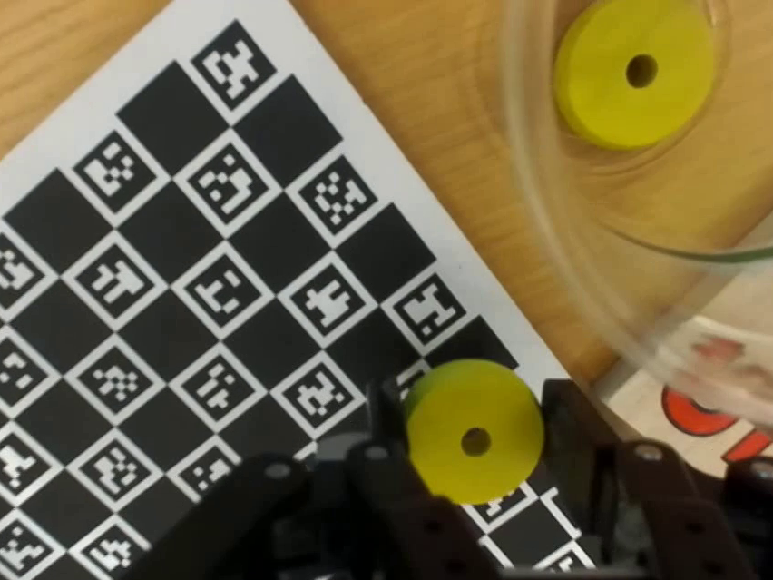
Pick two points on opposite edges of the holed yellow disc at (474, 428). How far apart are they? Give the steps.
Real span ≈ 3.6 cm
Edge pixels: (466, 360), (484, 501)
Apparent span = sqrt((484 - 466)^2 + (501 - 360)^2) = 142 px
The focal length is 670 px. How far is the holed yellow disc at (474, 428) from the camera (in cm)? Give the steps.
Depth = focal length * real span / apparent span = 670 * 3.6 / 142 = 17.0 cm
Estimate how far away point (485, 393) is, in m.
0.160
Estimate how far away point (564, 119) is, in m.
0.174
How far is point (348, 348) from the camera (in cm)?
18.5
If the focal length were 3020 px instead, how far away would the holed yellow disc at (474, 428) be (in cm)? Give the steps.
Depth = focal length * real span / apparent span = 3020 * 3.6 / 142 = 76.6 cm
